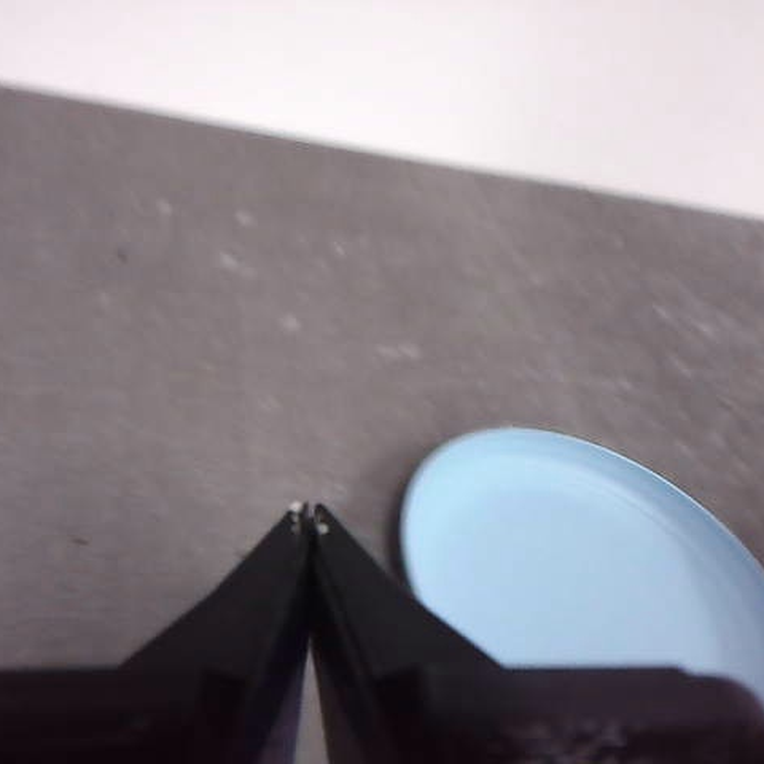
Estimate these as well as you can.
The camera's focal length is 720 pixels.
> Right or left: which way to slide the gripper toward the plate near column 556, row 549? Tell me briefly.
The plate? right.
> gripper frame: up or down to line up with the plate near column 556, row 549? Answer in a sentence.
Go down.
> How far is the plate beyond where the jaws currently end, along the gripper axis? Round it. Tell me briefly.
Around 22cm to go.
